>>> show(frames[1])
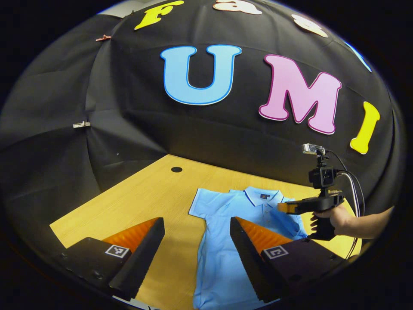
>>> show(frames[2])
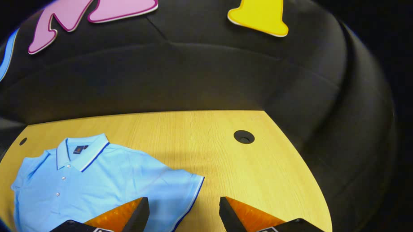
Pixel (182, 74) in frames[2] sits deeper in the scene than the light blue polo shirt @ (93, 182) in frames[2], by 15.4 centimetres.
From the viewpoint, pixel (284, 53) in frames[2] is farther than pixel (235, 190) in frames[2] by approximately 10.0 centimetres.
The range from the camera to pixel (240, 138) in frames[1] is 55.3 centimetres.
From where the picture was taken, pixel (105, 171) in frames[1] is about 61.7 centimetres away.
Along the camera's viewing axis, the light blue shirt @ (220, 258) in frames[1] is 23.6 centimetres out.
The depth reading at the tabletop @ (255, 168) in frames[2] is 26.8 centimetres.
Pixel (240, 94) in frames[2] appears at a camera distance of 41.7 centimetres.
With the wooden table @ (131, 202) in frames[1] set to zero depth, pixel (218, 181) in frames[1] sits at 19.3 centimetres.
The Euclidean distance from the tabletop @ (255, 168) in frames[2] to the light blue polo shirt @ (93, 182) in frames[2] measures 33.0 centimetres.
